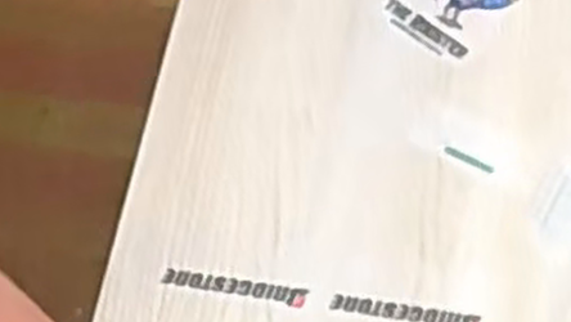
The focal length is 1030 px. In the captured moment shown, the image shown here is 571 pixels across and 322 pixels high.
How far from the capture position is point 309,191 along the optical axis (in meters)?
0.697

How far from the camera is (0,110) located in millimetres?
1537

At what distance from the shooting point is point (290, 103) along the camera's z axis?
0.718 m

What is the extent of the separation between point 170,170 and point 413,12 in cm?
21.1

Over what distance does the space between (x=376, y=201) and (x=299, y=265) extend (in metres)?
0.069

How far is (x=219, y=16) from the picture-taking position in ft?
2.455

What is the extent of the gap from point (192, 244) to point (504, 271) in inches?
8.14

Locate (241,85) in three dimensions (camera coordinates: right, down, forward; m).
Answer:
(-0.031, -0.052, 0.725)

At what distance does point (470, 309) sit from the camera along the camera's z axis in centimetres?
66.5

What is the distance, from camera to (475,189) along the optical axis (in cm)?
69.8

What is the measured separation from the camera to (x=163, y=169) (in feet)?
2.299

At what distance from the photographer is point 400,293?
0.669 m

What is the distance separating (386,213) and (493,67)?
135mm

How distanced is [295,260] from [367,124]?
111mm

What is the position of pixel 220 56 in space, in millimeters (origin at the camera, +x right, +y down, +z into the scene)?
(-46, -74, 734)

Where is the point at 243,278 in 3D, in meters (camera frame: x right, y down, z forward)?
(-0.028, 0.078, 0.676)

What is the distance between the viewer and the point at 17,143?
4.890 ft

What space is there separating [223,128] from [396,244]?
5.67 inches
